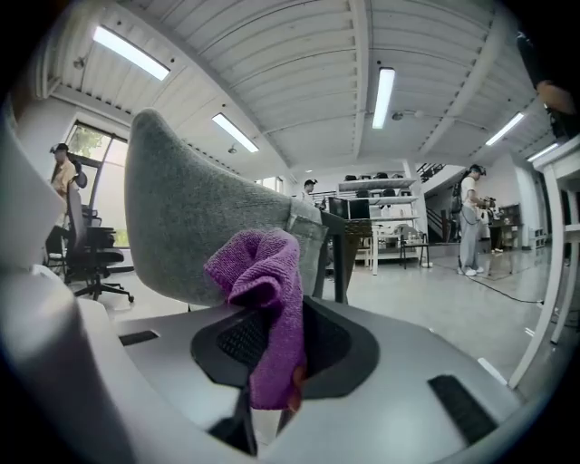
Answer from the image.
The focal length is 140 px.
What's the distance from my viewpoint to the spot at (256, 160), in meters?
Maybe 3.82 meters.
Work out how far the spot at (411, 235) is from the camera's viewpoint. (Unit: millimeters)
Its depth is about 2149 millimeters.
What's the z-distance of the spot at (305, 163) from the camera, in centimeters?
I'd say 387 centimeters.
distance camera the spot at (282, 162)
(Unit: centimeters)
Approximately 363 centimeters.
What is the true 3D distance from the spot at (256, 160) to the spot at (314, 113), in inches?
My estimate is 88 inches.
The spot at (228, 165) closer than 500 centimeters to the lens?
yep
